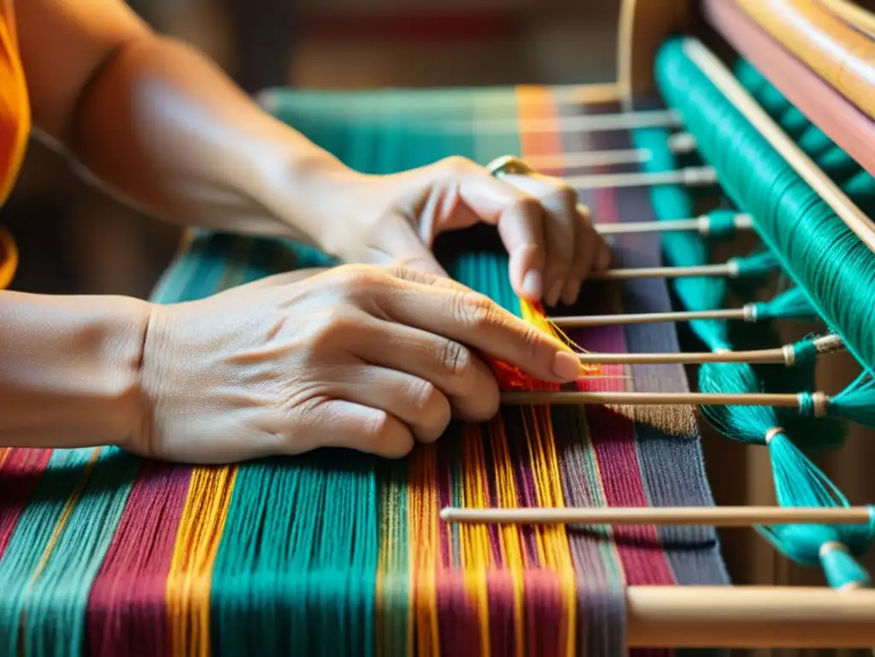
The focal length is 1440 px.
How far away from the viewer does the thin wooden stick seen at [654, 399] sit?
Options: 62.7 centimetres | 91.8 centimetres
62.7 centimetres
